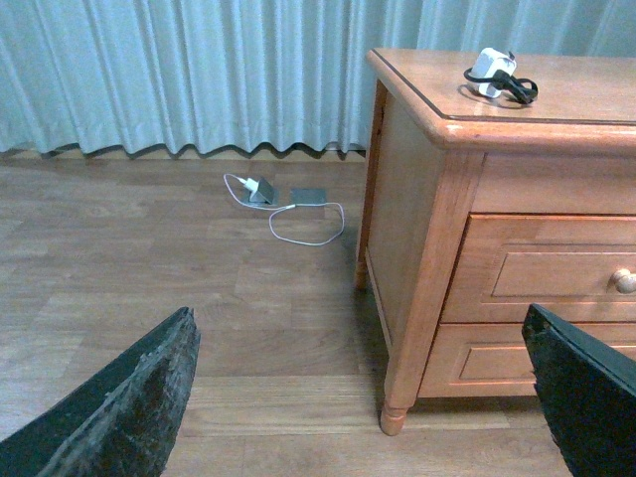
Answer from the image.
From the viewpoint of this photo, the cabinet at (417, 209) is 17 inches away.
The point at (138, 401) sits 3 inches from the camera.
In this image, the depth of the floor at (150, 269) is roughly 39 inches.
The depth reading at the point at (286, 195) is 54 inches.
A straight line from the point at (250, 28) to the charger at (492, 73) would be 47 inches long.
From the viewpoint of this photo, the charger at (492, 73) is 15 inches away.
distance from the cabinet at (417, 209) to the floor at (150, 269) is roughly 30 inches
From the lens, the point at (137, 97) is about 57 inches away.
